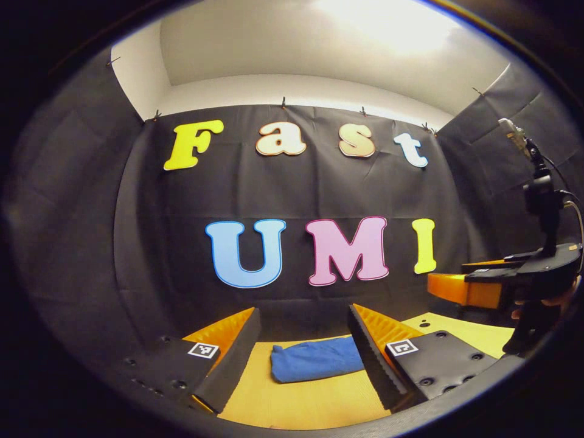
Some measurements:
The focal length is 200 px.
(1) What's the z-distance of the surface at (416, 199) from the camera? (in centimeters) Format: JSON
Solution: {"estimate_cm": 75.3}
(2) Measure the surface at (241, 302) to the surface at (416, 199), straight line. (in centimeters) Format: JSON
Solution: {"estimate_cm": 87.9}
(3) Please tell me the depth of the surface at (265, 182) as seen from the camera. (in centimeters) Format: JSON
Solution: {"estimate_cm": 70.8}
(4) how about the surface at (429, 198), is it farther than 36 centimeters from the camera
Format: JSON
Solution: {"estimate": true}
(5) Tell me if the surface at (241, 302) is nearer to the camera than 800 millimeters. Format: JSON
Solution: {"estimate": true}
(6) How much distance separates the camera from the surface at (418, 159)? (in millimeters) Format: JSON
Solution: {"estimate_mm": 781}
